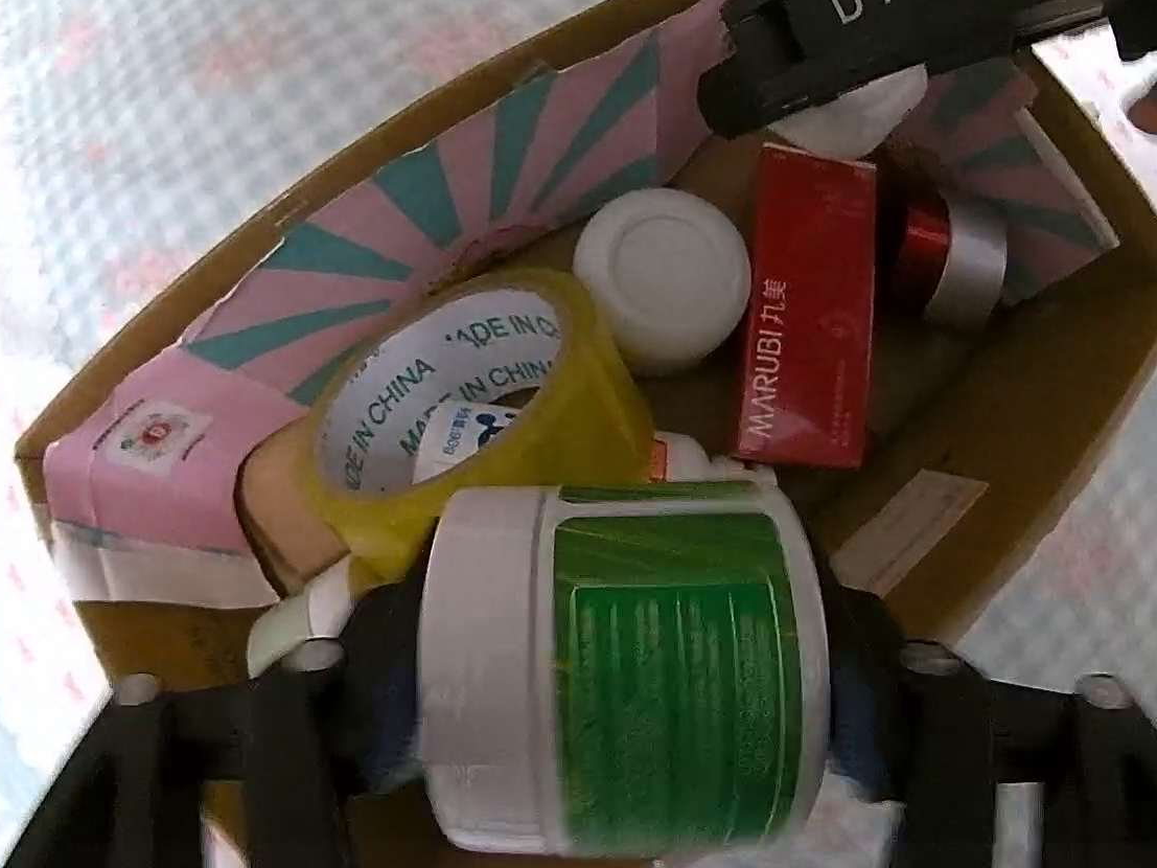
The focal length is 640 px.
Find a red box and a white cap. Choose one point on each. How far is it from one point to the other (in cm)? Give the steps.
Red box: at (817, 209), depth ≈ 19.5 cm
White cap: at (661, 260), depth ≈ 18.9 cm
Difference in the image plane ≈ 5.5 cm
Depth difference = 19.5 − 18.9 = 0.6 cm
Distance = √(difference in the image plane² + depth difference²) = √(5.5² + 0.6²) = 5.5 cm
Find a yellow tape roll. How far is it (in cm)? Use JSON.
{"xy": [509, 332], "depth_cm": 16.8}
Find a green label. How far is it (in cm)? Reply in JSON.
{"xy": [677, 686], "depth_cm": 6.7}
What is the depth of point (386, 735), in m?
0.06
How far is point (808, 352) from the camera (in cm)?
19.0
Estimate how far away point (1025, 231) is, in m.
0.20
